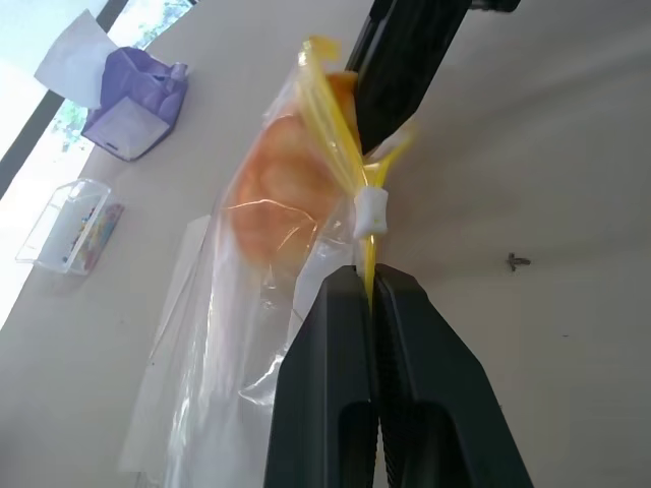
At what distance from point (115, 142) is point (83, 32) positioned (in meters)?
0.136

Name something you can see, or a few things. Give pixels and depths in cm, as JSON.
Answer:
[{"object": "small white slider", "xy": [371, 212], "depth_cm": 9.1}]

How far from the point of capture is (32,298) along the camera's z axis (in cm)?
53.7

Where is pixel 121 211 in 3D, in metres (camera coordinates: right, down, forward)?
(-0.237, -0.045, 0.470)

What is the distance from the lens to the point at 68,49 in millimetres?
469

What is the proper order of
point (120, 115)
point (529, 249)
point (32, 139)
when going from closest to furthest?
1. point (529, 249)
2. point (120, 115)
3. point (32, 139)

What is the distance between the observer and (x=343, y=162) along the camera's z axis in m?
0.106

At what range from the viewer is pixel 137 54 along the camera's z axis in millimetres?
508

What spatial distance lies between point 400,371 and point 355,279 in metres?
0.025

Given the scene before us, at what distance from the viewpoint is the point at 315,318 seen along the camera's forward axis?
0.246 feet

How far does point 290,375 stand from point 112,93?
51.4 cm

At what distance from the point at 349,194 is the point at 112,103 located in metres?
0.475

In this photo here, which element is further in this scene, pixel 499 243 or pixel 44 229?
pixel 44 229

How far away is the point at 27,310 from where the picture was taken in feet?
1.719

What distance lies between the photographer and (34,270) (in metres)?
0.596

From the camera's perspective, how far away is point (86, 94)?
1.536 ft

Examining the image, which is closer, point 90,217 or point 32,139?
point 90,217

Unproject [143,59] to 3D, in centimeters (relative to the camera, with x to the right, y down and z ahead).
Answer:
(-23.0, -24.6, 50.9)
